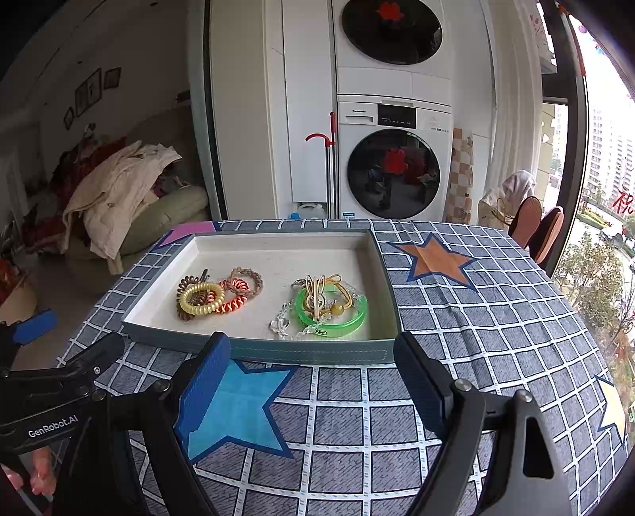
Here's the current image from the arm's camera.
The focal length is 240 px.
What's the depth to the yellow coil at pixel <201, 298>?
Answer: about 26.5 cm
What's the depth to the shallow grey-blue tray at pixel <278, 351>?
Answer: about 20.1 cm
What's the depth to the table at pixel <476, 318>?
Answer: about 23.9 cm
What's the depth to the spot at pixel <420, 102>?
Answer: about 90.0 cm
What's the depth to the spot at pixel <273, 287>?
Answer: about 30.4 cm
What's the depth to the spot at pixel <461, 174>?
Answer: about 110.4 cm
